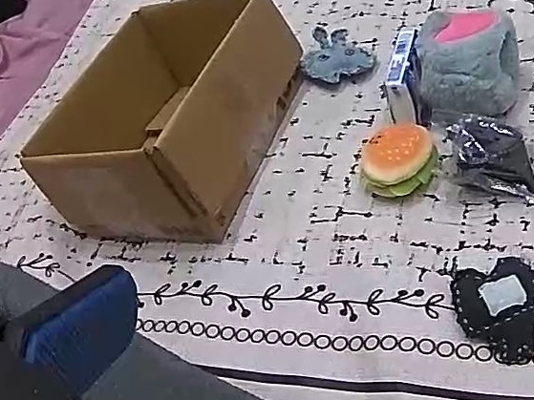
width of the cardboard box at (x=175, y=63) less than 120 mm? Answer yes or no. No.
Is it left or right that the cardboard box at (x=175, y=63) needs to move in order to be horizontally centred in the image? right
